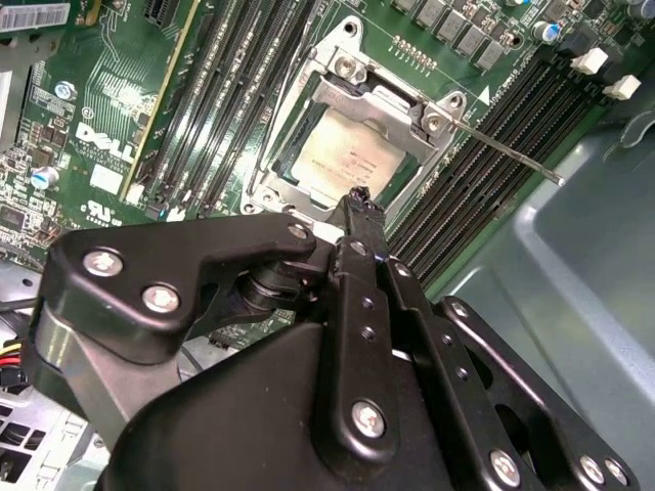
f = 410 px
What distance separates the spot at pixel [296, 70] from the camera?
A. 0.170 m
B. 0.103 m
A
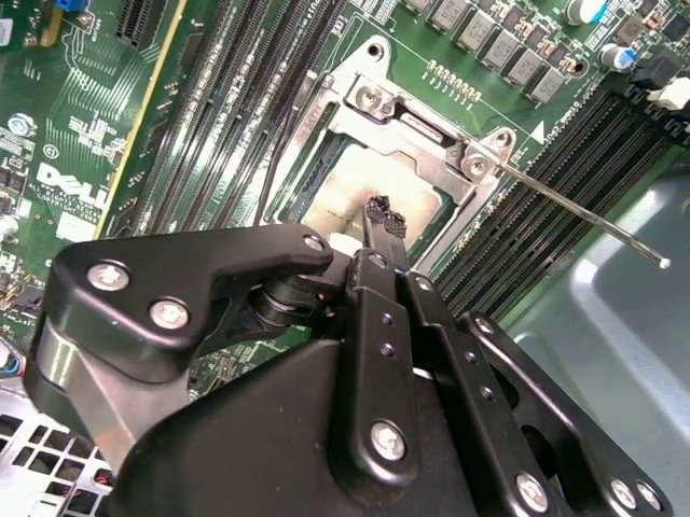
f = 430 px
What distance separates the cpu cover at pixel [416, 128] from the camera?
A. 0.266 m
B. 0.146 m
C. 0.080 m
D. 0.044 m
B
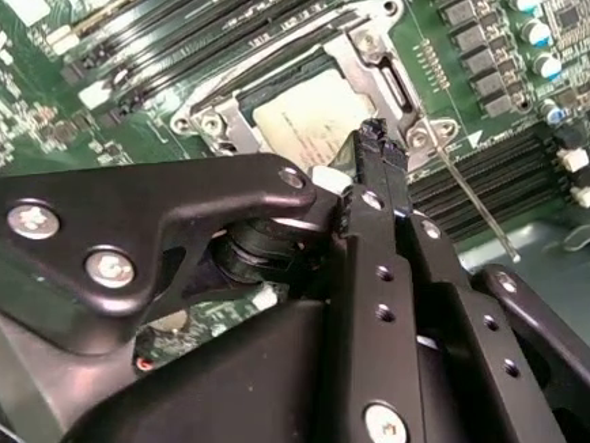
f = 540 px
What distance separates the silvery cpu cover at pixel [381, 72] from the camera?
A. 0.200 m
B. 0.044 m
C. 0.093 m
A
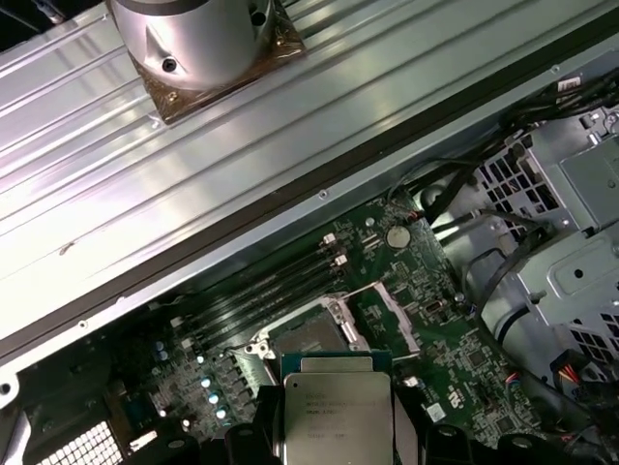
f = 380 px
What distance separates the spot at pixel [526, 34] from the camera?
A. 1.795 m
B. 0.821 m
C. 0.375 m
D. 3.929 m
C
